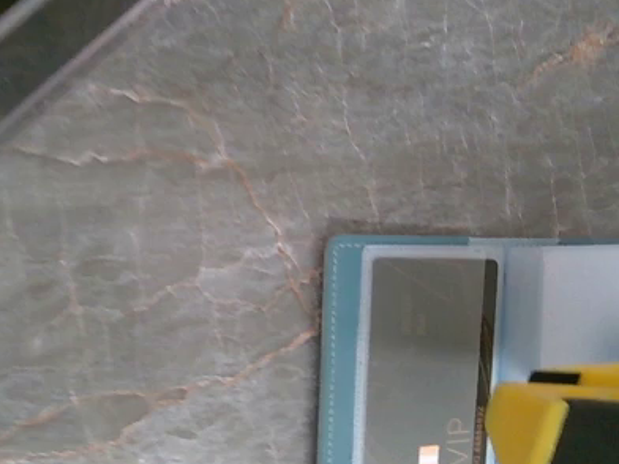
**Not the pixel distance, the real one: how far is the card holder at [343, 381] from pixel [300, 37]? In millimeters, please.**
120mm

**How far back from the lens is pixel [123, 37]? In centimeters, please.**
19.7cm

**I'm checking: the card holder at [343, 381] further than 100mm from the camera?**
yes

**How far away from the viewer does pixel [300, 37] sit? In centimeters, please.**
22.0cm

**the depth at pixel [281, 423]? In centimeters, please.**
21.8cm

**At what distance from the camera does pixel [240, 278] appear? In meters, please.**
0.212m

